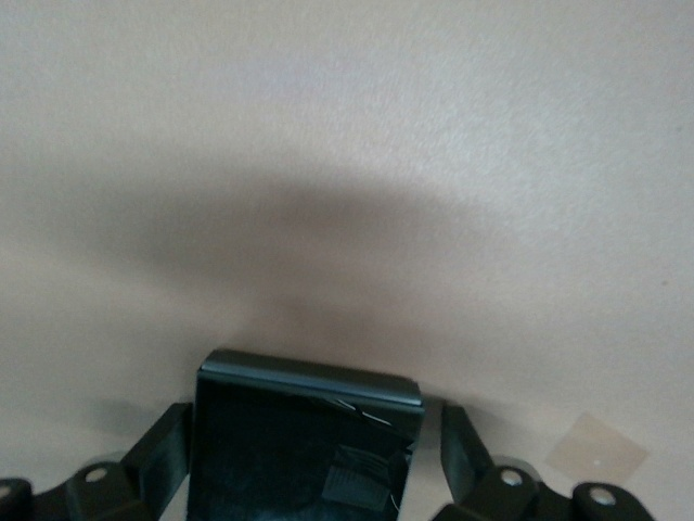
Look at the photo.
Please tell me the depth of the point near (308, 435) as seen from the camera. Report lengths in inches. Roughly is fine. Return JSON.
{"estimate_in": 5}
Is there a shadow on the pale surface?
Yes, a soft shadow is visible on the pale surface.
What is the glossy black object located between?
The glossy black object is between the two dark fingers of the gripper.
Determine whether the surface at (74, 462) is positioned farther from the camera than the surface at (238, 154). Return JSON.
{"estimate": true}
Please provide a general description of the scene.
The photo shows a plain, pale surface viewed from a camera on a gripper, with a soft shadow across its middle. A glossy black object with a rectangular face is at the bottom, between two dark gripper fingers. A small beige square patch is visible towards the lower right.
